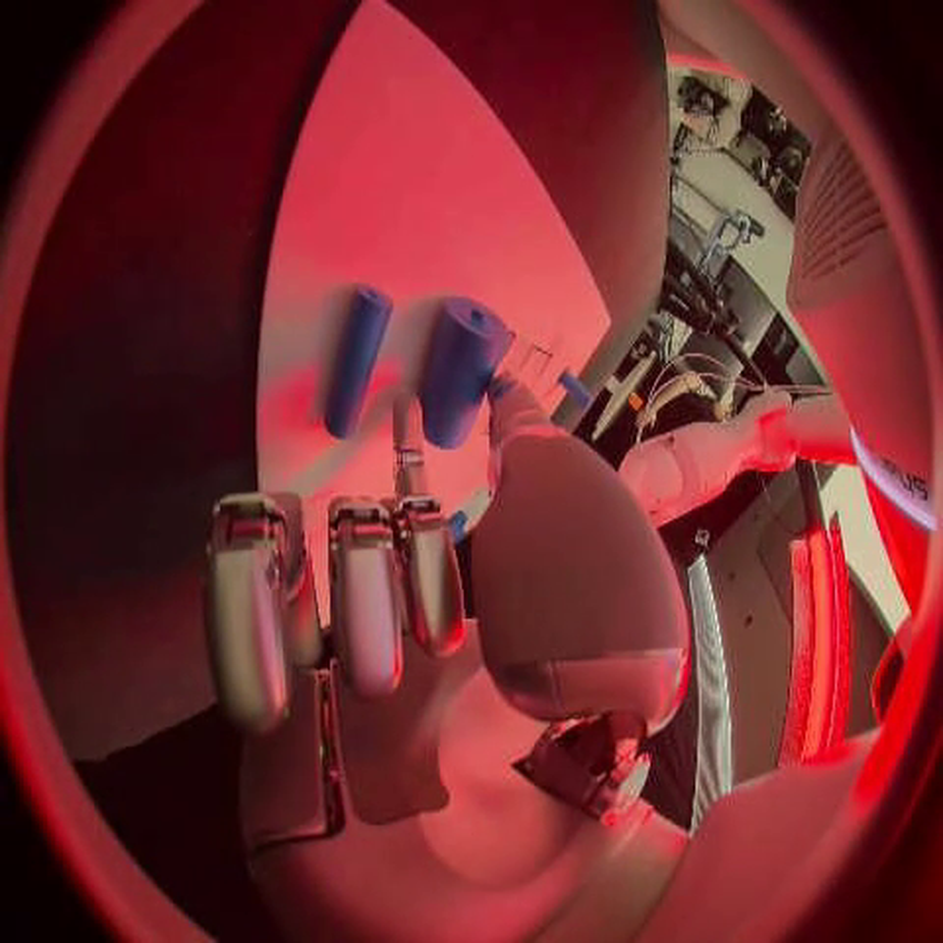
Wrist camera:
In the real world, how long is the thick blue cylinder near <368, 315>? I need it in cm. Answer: around 4.9cm
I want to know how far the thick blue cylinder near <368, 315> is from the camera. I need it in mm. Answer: The thick blue cylinder near <368, 315> sits about 82mm away.
